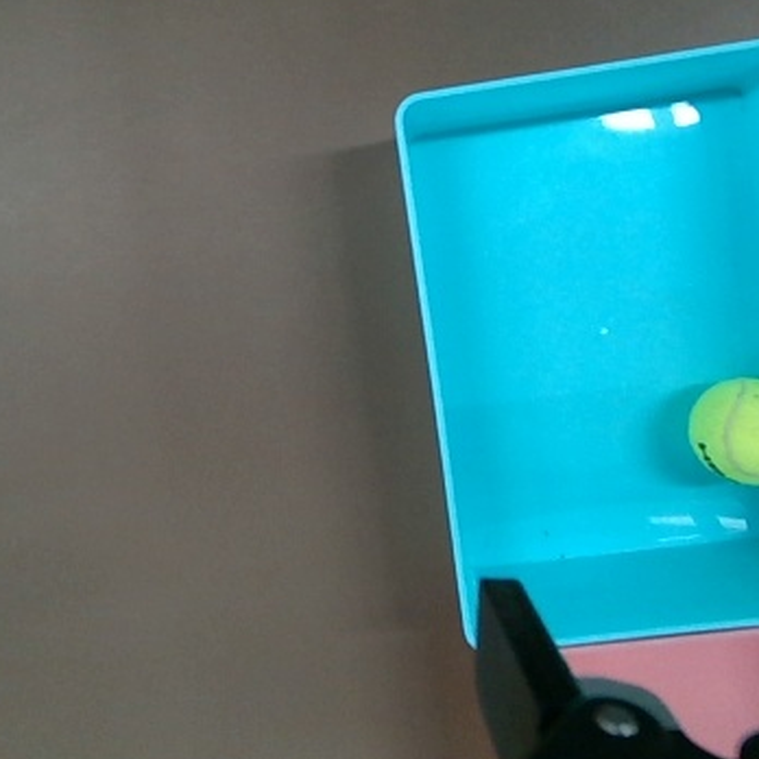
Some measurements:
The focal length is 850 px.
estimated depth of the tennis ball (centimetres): 50
